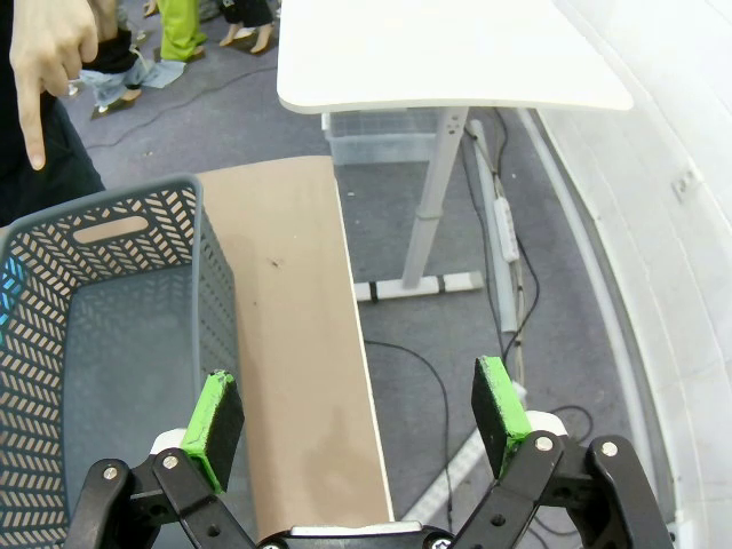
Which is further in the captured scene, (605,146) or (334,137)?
(334,137)

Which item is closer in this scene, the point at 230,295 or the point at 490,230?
the point at 230,295

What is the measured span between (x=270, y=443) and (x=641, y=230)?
44.06 inches

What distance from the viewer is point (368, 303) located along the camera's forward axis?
3.822 ft

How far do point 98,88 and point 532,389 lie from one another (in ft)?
6.636

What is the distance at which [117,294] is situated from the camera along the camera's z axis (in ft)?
1.333

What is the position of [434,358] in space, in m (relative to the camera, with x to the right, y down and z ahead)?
(0.169, 0.206, 1.094)

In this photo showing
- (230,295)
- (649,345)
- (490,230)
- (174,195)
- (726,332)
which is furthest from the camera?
(490,230)

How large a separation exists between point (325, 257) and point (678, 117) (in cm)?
97.6

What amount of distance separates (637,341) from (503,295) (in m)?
0.448

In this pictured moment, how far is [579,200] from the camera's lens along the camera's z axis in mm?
1298

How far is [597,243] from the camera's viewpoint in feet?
4.030

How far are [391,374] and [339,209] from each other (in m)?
0.684

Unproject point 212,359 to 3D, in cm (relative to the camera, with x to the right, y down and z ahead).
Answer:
(-11.3, 5.6, 27.8)

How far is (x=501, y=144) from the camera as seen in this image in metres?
1.528

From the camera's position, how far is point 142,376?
1.204ft

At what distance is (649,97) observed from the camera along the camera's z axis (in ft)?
2.864

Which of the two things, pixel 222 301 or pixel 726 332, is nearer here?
pixel 222 301

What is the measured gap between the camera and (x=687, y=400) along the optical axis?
855mm

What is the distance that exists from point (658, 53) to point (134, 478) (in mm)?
1267

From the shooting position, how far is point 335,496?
1.081 feet

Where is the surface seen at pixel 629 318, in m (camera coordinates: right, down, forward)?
(0.786, 0.113, 1.093)

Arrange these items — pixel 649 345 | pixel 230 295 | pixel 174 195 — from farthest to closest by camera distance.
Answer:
1. pixel 649 345
2. pixel 230 295
3. pixel 174 195
